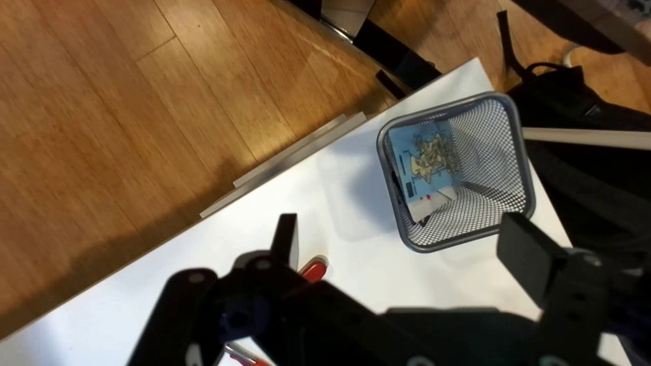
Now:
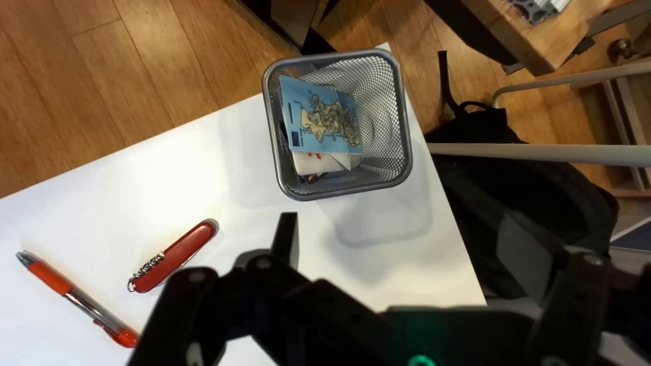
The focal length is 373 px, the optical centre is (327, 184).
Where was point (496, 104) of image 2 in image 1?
[568, 61]
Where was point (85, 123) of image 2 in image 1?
[159, 141]
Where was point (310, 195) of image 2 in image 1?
[433, 247]
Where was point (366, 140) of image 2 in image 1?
[468, 166]
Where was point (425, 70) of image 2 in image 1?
[484, 35]
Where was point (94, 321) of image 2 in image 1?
[231, 356]
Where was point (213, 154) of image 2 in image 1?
[316, 195]
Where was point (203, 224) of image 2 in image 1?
[315, 263]
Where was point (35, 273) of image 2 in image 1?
hidden
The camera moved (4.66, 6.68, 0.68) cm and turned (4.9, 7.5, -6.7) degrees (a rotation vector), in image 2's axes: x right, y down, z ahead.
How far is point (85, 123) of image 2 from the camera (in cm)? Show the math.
Same point in image 1: (159, 141)
Lens distortion: small
Without the rotation = (159, 141) rotated by (-4.9, -7.5, 6.7) degrees = (103, 148)
Parallax in y = 148 - 123 = 25 px
Pixels from centre = 148 - 184 = -36 px
Depth = (focal length * move down - pixels from centre * move ahead) / parallax = (373 * 6.68 - (-36) * 0.68) / 25 = (2491.64 - (-24.48)) / 25 = 2516.12 / 25 = 100.6 cm
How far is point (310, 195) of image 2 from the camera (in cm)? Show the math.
Same point in image 1: (433, 247)
Lens distortion: small
Without the rotation = (433, 247) rotated by (-4.9, -7.5, 6.7) degrees = (374, 287)
Parallax in y = 287 - 195 = 92 px
Pixels from centre = 287 - 184 = 103 px
Depth = (focal length * move down - pixels from centre * move ahead) / parallax = (373 * 6.68 - 103 * 0.68) / 92 = (2491.64 - 70.04) / 92 = 2421.6 / 92 = 26.3 cm
